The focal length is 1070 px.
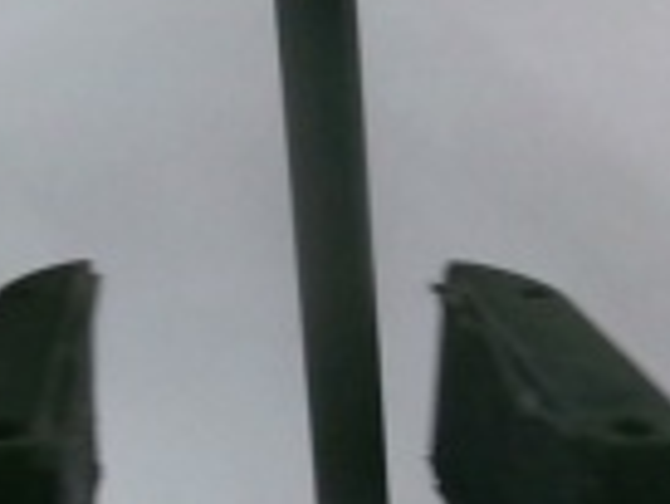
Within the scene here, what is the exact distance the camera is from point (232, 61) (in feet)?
1.080

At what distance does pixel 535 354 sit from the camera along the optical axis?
0.280ft

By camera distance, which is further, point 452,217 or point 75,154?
point 75,154

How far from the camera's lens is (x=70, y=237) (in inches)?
10.40

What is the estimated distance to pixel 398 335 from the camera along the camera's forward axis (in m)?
0.233

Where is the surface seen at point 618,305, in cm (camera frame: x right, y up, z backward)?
(5.9, -1.2, -23.8)

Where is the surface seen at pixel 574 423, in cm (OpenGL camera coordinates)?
(1.6, -1.2, -7.6)

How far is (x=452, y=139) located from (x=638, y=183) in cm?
4.8

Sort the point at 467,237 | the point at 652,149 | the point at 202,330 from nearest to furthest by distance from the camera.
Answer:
the point at 202,330
the point at 467,237
the point at 652,149

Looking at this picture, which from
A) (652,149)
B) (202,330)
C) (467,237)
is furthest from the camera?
(652,149)

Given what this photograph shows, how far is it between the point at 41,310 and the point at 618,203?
198 mm

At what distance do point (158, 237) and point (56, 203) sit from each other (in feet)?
0.111

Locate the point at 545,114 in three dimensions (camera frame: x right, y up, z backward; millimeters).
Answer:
(55, 37, -297)

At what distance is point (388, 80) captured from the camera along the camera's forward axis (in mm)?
315

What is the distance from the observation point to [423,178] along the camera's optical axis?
27.7 cm

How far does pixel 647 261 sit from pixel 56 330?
0.609 feet

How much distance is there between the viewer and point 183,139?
0.296 metres

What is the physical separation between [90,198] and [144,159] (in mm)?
21

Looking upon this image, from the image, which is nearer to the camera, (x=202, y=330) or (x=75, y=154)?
(x=202, y=330)

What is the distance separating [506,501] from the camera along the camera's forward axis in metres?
0.085

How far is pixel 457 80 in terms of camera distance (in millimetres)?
313

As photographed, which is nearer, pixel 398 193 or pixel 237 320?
pixel 237 320
